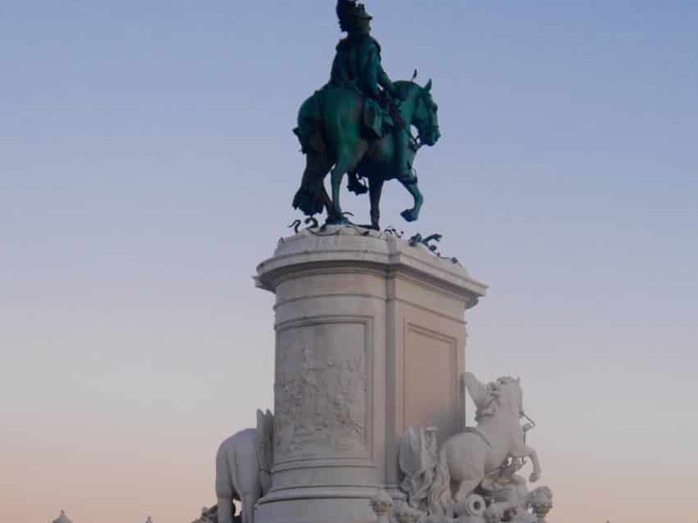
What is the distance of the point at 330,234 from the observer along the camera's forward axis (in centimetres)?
2313

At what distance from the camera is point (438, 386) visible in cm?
2346

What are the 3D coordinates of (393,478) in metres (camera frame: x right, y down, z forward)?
(0.64, 3.17, 22.13)

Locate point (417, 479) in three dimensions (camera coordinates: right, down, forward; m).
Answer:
(0.99, 3.14, 21.85)

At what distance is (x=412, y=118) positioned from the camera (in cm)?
2540

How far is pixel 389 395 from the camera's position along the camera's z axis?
886 inches

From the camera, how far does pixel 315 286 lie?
23.0 m

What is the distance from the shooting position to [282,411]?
22.8 m

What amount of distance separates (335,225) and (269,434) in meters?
3.35

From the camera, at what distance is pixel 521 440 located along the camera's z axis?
2289 centimetres

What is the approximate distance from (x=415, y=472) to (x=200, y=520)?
374 centimetres

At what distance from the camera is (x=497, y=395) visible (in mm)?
23068

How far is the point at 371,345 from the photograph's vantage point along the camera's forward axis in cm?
2255

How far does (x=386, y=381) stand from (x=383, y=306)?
3.78ft

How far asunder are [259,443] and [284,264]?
9.02ft

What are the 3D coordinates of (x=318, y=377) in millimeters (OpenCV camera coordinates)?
(-446, 1709, 22482)

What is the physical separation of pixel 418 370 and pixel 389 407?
0.96 metres

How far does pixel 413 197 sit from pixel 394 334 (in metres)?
3.25
